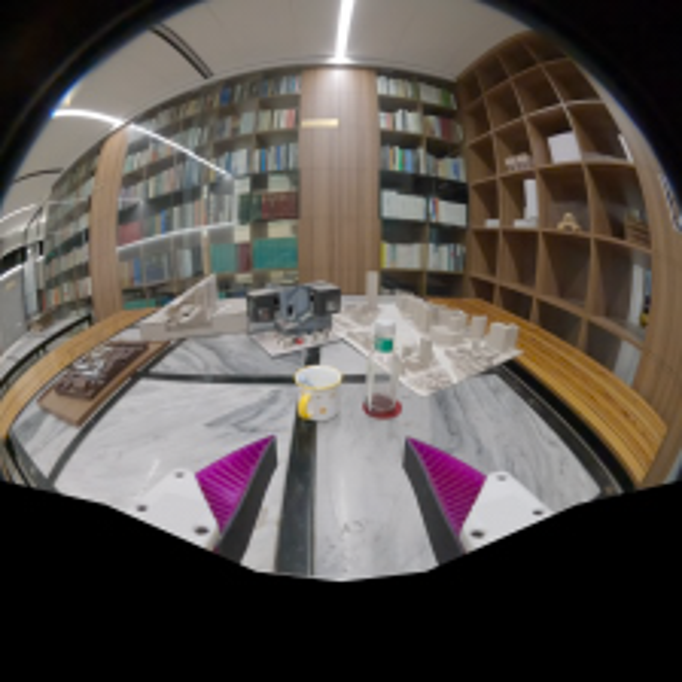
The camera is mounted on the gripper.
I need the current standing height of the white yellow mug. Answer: I'd say 9.4 cm.
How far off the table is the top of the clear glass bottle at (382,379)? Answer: It reaches 20.0 cm.
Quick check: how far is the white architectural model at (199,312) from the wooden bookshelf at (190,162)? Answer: Around 216.0 cm, point to point.
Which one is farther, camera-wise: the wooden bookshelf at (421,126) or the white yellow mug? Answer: The wooden bookshelf, by depth.
